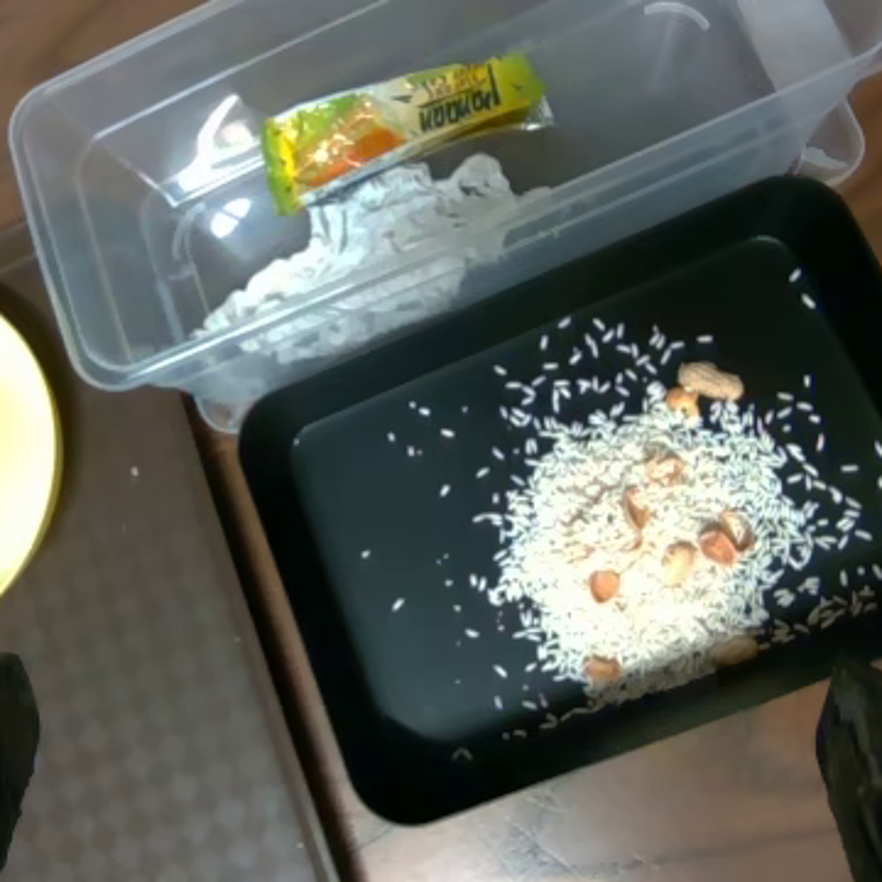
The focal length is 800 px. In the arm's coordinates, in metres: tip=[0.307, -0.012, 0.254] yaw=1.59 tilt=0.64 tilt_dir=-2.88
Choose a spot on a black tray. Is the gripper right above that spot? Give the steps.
Black tray: at (721, 270)
Where the gripper would land: (522, 627)
Gap right in the picture ≈ 0.093 m
Gap up in the picture ≈ 0.158 m
Picture right, in the arm's axes = (cos(yaw), sin(yaw)) = (cos(1.59), sin(1.59)) = (-0.019, 1.000)
Picture up, in the arm's axes = (-sin(yaw), cos(yaw)) = (-1.000, -0.019)
Move = gap right × picture right + gap up × picture up = 0.093 × (-0.019, 1.000) + 0.158 × (-1.000, -0.019) = (-0.160, 0.090) m
Target = tip + move = (0.307, -0.012) + (-0.160, 0.090) = (0.147, 0.078) m
Length of the move = √((-0.160)² + 0.090²) = 0.184 m
Lined up (within 0.02 m)? 0.184 ≥ 0.02, so no
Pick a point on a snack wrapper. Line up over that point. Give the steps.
Snack wrapper: at (344, 135)
Where the gripper would land: (522, 627)
Gap right in the picture ≈ -0.076 m
Gap up in the picture ≈ 0.221 m
Picture right, in the arm's axes = (cos(yaw), sin(yaw)) = (cos(1.59), sin(1.59)) = (-0.019, 1.000)
Picture up, in the arm's axes = (-sin(yaw), cos(yaw)) = (-1.000, -0.019)
Move = gap right × picture right + gap up × picture up = -0.076 × (-0.019, 1.000) + 0.221 × (-1.000, -0.019) = (-0.220, -0.080) m
Target = tip + move = (0.307, -0.012) + (-0.220, -0.080) = (0.087, -0.092) m
Length of the move = √((-0.220)² + (-0.080)²) = 0.234 m
Lined up to begin with (within 0.02 m)? 0.234 ≥ 0.02, so no
